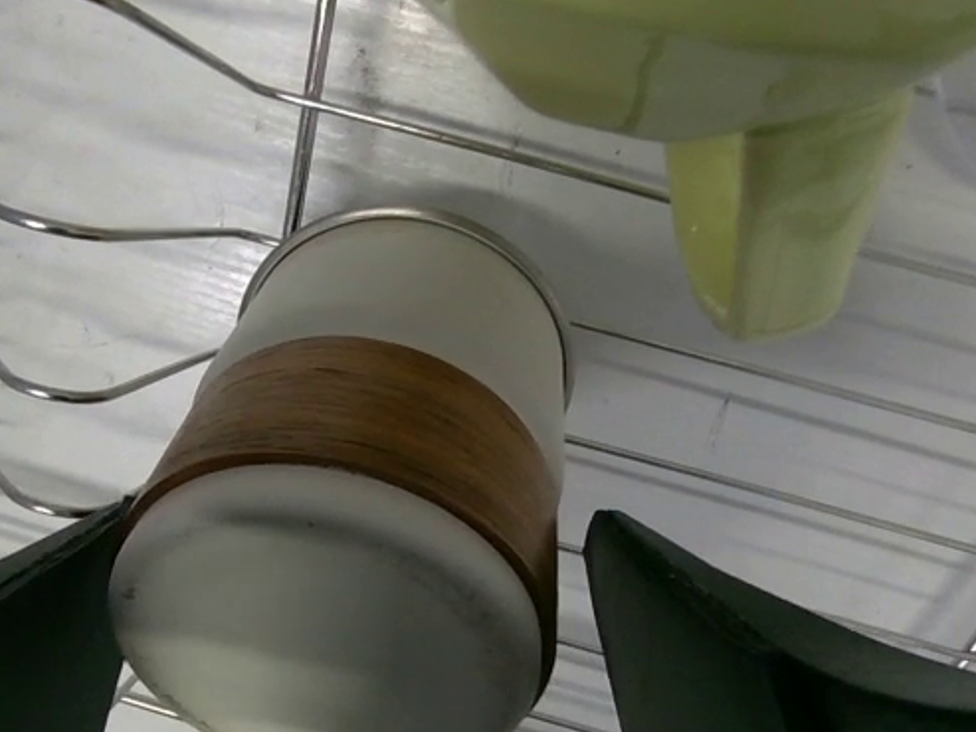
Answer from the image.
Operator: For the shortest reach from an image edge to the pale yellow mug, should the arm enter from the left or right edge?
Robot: Right
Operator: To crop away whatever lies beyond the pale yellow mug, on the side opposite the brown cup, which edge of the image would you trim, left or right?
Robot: Right
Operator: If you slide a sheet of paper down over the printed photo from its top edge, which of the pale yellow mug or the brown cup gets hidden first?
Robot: The pale yellow mug
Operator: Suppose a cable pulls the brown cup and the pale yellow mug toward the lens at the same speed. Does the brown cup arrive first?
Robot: No
